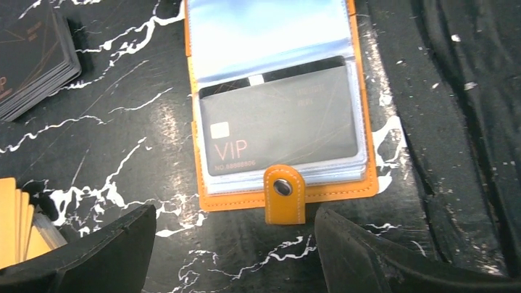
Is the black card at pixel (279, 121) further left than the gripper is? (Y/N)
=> N
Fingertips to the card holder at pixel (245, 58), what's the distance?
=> About 9.6 centimeters
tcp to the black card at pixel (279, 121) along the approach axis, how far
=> About 5.4 centimeters
